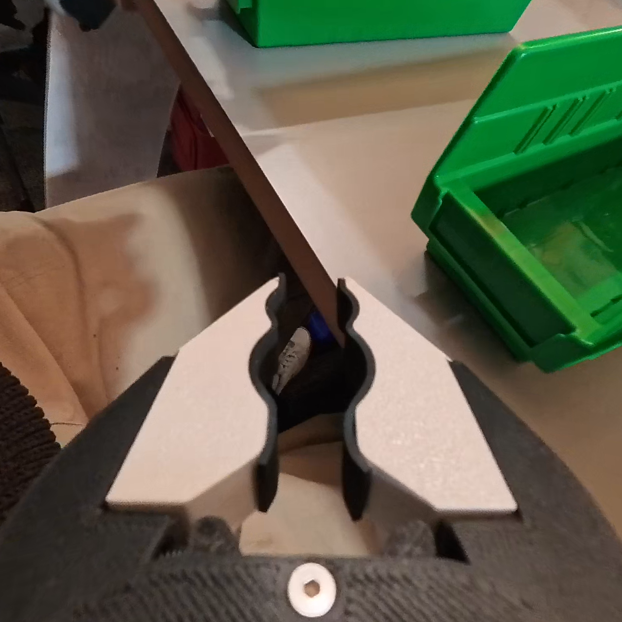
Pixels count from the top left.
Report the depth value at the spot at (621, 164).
29.8 cm

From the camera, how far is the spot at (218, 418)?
7.8 cm

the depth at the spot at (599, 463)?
17.9 cm

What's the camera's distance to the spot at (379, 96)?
29.4 cm

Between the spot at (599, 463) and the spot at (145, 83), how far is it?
79.8 cm

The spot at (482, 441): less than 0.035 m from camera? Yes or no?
No

